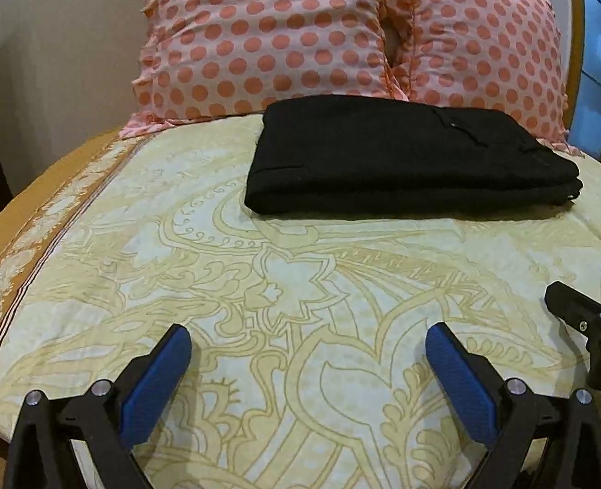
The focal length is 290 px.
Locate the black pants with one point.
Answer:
(407,160)

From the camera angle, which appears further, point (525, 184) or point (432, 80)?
point (432, 80)

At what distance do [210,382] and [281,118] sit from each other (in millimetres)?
251

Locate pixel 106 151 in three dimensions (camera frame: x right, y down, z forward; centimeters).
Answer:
(-31.4, -15.0, 36.1)

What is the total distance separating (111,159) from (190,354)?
35.3 centimetres

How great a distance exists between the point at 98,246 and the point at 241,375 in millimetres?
149

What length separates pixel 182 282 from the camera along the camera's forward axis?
14.2cm

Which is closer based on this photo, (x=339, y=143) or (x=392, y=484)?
(x=392, y=484)

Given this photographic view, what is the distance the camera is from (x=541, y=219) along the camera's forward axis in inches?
7.26

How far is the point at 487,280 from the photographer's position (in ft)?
0.441

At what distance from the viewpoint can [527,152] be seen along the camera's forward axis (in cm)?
22.6

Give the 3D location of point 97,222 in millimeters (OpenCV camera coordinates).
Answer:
(-170, -19, 193)

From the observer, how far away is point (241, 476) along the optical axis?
0.071 meters

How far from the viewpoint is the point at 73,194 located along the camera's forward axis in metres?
0.251

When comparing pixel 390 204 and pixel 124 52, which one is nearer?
pixel 390 204

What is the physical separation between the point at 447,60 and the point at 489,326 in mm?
470

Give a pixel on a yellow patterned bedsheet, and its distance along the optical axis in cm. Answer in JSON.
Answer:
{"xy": [292, 299], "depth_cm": 13.3}

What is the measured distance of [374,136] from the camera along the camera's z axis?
0.248 meters

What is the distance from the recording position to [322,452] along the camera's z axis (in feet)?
0.257
